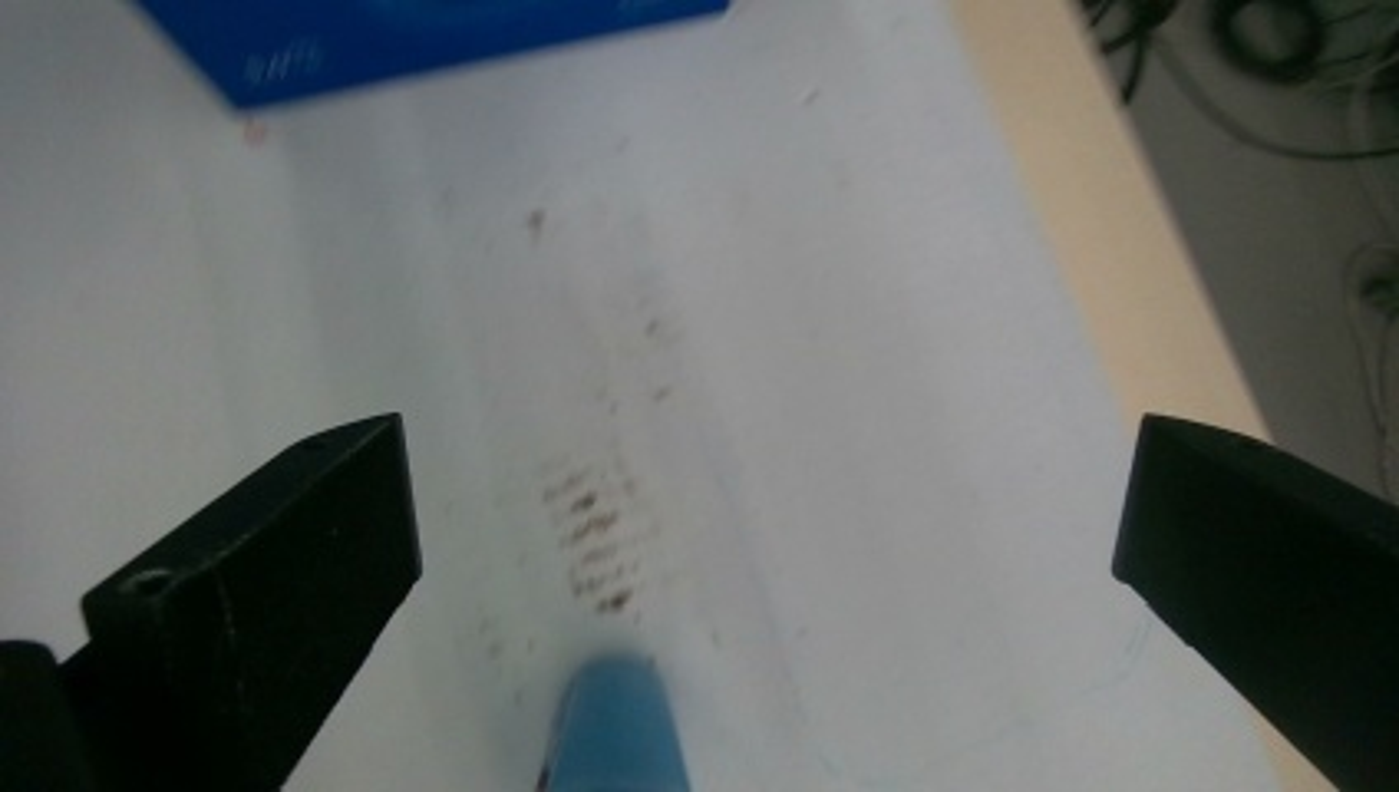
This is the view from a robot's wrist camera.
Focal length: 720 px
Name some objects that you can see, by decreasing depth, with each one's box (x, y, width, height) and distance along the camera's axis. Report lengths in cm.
black cable: [1155, 43, 244, 119], 125.6 cm
light blue plastic object: [541, 657, 149, 135], 22.6 cm

